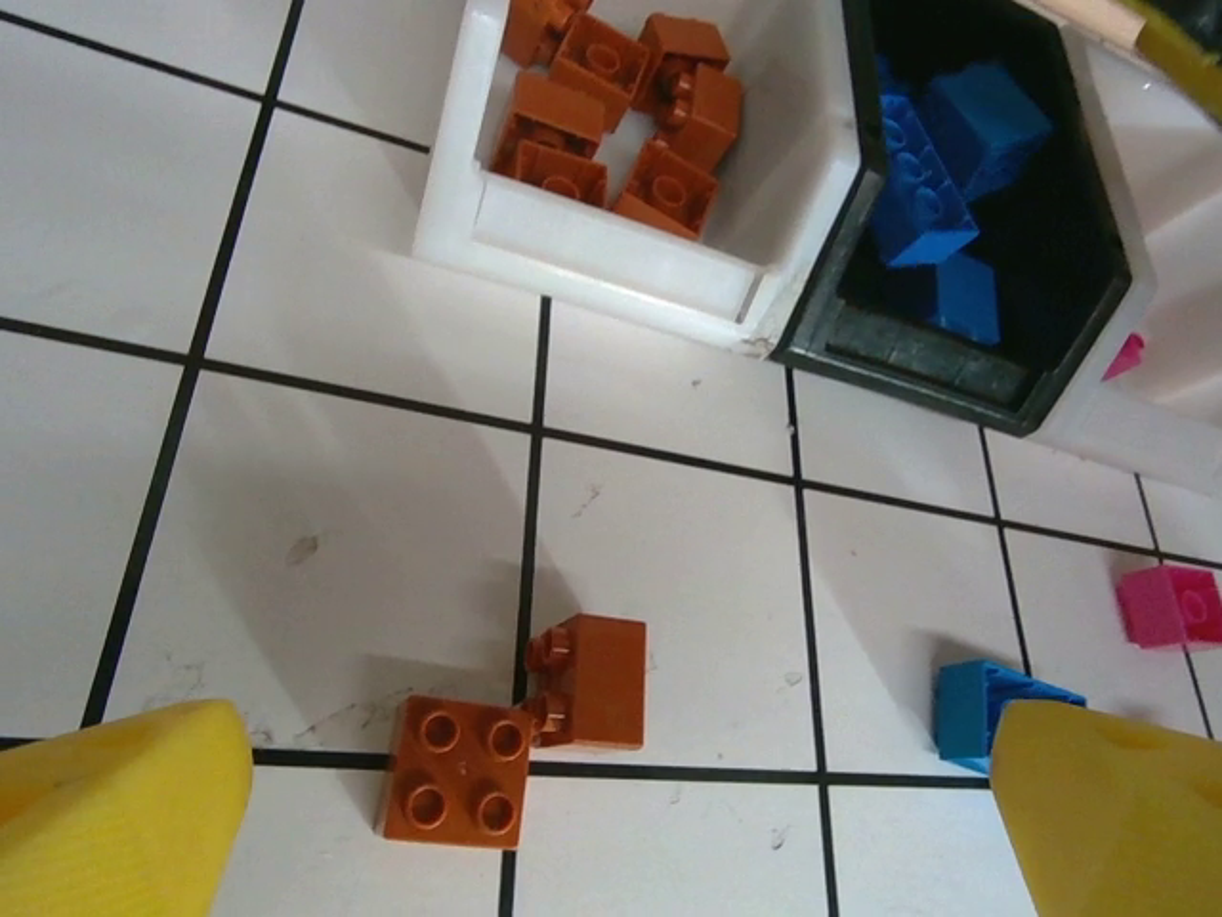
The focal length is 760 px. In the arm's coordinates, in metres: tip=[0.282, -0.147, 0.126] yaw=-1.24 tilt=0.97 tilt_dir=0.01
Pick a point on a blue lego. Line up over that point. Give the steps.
Blue lego: at (986, 128)
Spot straight below the gripper: (442, 771)
Gap right in the picture ≈ 0.187 m
Gap up in the picture ≈ 0.243 m
Picture right, in the arm's axes = (cos(yaw), sin(yaw)) = (cos(-1.24), sin(-1.24)) = (0.325, -0.946)
Picture up, in the arm's axes = (-sin(yaw), cos(yaw)) = (0.946, 0.325)
Move = gap right * picture right + gap up * picture up = 0.187 * (0.325, -0.946) + 0.243 * (0.946, 0.325) = (0.291, -0.098) m
Goal = tip + move = (0.282, -0.147) + (0.291, -0.098) = (0.573, -0.245) m
Distance to move = sqrt(0.291^2 + (-0.098)^2) = 0.307 m
Lined up already (within 0.02 m)? 0.307 >= 0.02, so no
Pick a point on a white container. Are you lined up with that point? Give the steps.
White container: at (722, 291)
Spot straight below the gripper: (442, 771)
Gap right in the picture ≈ 0.071 m
Gap up in the picture ≈ 0.143 m
Picture right, in the arm's axes = (cos(yaw), sin(yaw)) = (cos(-1.24), sin(-1.24)) = (0.325, -0.946)
Picture up, in the arm's axes = (-sin(yaw), cos(yaw)) = (0.946, 0.325)
Move = gap right * picture right + gap up * picture up = 0.071 * (0.325, -0.946) + 0.143 * (0.946, 0.325) = (0.158, -0.021) m
Goal = tip + move = (0.282, -0.147) + (0.158, -0.021) = (0.440, -0.168) m
Distance to move = sqrt(0.158^2 + (-0.021)^2) = 0.159 m
Lined up (within 0.02 m)? 0.159 >= 0.02, so no
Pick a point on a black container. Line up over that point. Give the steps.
Black container: at (1051, 237)
Spot straight below the gripper: (442, 771)
Gap right in the picture ≈ 0.211 m
Gap up in the picture ≈ 0.197 m
Picture right, in the arm's axes = (cos(yaw), sin(yaw)) = (cos(-1.24), sin(-1.24)) = (0.325, -0.946)
Picture up, in the arm's axes = (-sin(yaw), cos(yaw)) = (0.946, 0.325)
Move = gap right * picture right + gap up * picture up = 0.211 * (0.325, -0.946) + 0.197 * (0.946, 0.325) = (0.255, -0.136) m
Goal = tip + move = (0.282, -0.147) + (0.255, -0.136) = (0.537, -0.283) m
Distance to move = sqrt(0.255^2 + (-0.136)^2) = 0.289 m
Lined up already (within 0.02 m)? 0.289 >= 0.02, so no
